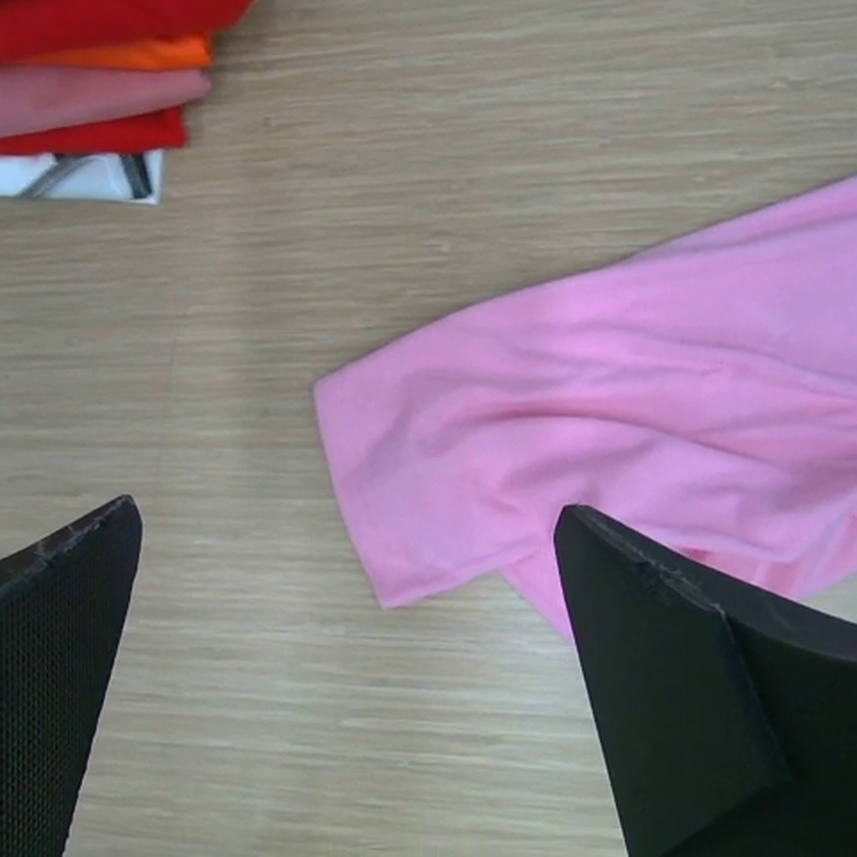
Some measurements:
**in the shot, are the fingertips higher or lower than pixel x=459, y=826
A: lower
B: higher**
B: higher

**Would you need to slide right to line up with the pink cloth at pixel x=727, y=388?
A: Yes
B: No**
A: Yes

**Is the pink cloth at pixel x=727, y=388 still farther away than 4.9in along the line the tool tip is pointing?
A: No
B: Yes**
B: Yes

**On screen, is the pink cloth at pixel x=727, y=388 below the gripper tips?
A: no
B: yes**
A: no

